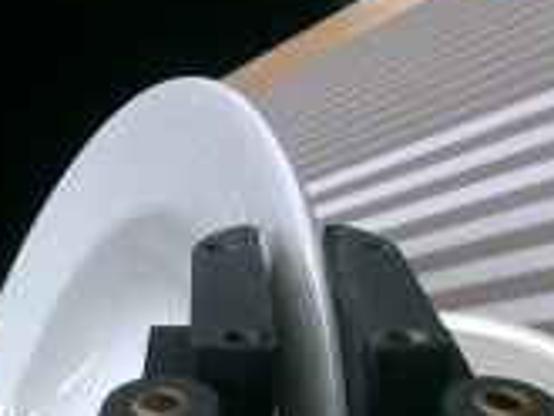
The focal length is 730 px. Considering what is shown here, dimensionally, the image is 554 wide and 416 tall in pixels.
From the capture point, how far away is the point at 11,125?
54.19 inches

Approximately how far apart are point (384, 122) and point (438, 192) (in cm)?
8.6

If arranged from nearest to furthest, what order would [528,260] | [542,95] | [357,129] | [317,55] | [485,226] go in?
[528,260], [485,226], [542,95], [357,129], [317,55]

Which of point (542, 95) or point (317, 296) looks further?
point (542, 95)

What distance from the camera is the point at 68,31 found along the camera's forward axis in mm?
1460

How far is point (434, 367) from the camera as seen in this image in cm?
7.7

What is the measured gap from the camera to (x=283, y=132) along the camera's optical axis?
48.8 centimetres

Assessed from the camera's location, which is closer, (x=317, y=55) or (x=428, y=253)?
(x=428, y=253)

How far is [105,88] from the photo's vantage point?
1.511 meters

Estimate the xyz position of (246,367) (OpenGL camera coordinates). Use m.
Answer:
(-0.003, -0.017, -0.077)

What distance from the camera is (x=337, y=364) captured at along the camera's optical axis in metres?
0.083

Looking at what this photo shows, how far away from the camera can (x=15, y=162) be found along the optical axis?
1.376 metres

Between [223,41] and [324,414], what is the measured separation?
1566mm

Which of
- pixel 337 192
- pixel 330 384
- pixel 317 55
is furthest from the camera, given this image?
pixel 317 55

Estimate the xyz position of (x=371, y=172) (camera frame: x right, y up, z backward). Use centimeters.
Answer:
(4.7, 1.8, -37.8)

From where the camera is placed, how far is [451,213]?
12.31 inches

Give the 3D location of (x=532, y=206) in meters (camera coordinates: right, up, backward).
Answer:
(0.096, 0.000, -0.283)

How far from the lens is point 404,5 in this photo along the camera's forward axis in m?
0.497

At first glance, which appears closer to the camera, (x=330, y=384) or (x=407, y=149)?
(x=330, y=384)

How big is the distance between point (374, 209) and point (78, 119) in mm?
1220

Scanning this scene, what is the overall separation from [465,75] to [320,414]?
33.0 centimetres

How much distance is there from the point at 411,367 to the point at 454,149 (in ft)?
0.917

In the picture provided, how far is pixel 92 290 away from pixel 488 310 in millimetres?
138
